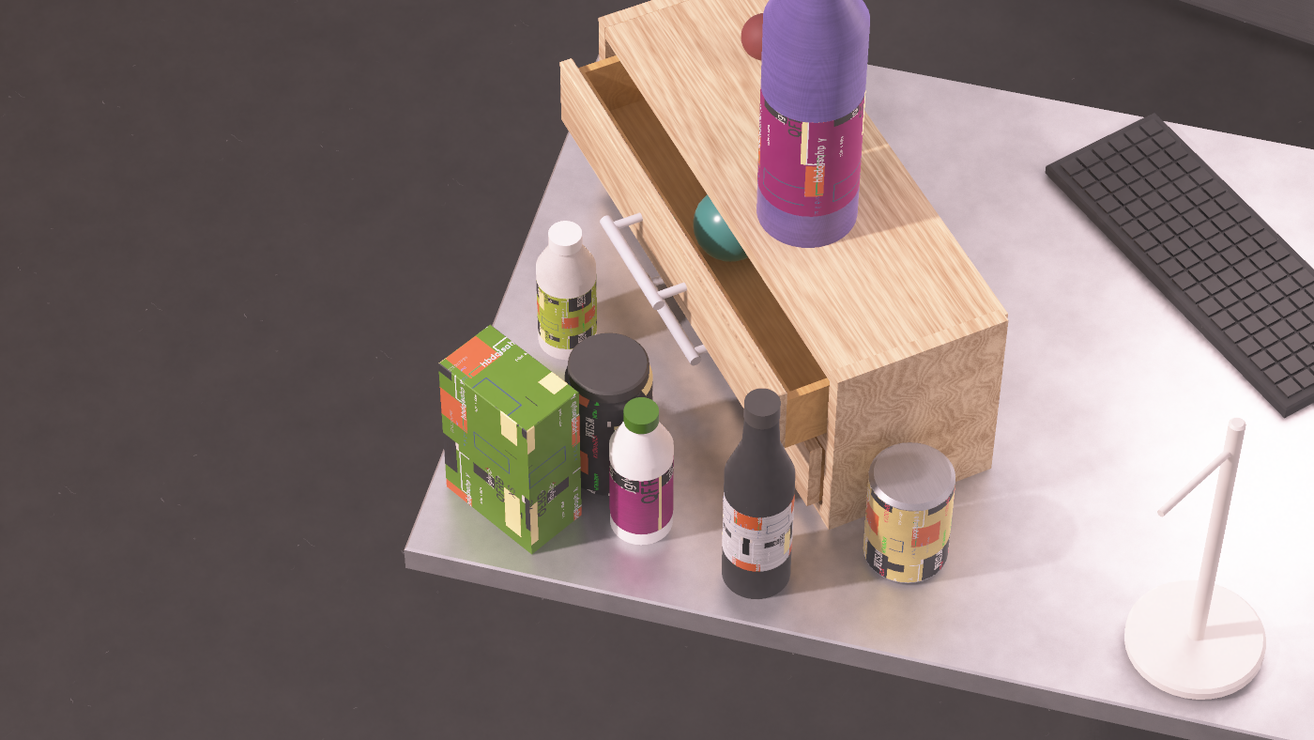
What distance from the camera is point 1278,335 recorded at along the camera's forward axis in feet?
10.89

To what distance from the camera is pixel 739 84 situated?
3268mm

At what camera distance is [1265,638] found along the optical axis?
3.11 meters

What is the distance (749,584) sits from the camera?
3.13m

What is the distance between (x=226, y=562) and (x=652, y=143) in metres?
1.21

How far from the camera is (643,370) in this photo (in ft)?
10.26

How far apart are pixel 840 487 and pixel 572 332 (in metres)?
0.30

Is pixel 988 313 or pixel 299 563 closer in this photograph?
pixel 988 313

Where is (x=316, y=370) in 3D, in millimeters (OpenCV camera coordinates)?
(-424, 1, 4544)

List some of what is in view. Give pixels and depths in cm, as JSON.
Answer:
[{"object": "bottle", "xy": [758, 503], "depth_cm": 304.7}]

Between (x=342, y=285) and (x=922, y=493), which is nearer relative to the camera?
(x=922, y=493)

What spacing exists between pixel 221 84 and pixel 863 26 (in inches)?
79.99

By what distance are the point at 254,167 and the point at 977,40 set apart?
3.234ft

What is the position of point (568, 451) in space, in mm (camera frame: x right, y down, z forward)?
(-76, 69, 3122)

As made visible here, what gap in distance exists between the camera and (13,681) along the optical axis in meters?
4.24

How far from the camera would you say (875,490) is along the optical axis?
3090 mm

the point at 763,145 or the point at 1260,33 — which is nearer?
the point at 763,145

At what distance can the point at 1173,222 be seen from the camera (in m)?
3.41
